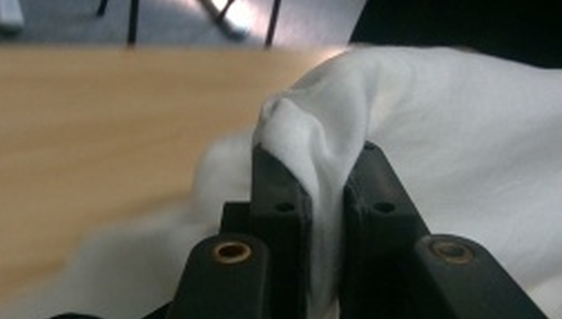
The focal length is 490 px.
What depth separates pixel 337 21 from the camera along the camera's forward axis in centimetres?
214.9

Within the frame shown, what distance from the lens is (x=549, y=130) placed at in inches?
6.78

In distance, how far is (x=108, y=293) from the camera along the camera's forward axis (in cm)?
23.5

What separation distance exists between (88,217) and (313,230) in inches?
8.31

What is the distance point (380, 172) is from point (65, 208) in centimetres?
22.2

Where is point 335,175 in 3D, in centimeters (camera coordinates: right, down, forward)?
(1.0, 0.3, 9.3)

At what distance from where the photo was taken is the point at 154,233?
26.9 cm

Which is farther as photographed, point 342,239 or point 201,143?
point 201,143

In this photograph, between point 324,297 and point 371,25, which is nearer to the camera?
point 324,297

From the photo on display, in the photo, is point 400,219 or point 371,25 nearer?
point 400,219

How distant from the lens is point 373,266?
80mm

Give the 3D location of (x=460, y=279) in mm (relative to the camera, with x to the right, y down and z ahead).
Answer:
(24, 16, 66)

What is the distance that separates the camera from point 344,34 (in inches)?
81.21

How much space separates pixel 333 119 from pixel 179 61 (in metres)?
0.33

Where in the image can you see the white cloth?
(509,161)

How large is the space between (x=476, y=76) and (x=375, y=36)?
1.47 metres

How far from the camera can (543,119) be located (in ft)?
0.56

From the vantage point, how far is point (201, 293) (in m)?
0.06
